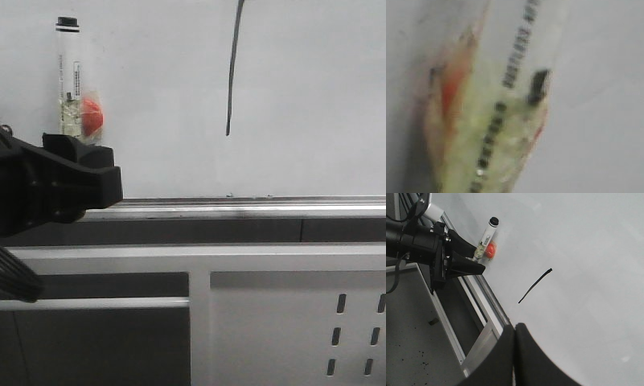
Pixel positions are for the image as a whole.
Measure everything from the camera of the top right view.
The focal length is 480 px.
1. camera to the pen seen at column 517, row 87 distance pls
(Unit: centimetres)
I'd estimate 8.1 cm.
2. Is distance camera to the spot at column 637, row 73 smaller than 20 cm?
Yes
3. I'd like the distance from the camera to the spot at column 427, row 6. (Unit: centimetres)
The depth is 9.0 cm.
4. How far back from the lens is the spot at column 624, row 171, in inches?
5.7 in, roughly.
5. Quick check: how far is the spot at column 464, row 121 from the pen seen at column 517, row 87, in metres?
About 0.012 m apart.
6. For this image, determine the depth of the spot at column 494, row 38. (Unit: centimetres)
Looks like 7.9 cm.
